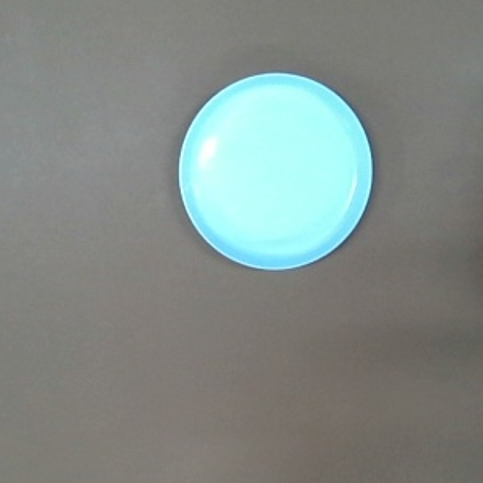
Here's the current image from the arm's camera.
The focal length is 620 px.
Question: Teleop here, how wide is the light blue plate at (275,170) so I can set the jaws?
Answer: It measures about 0.188 meters.

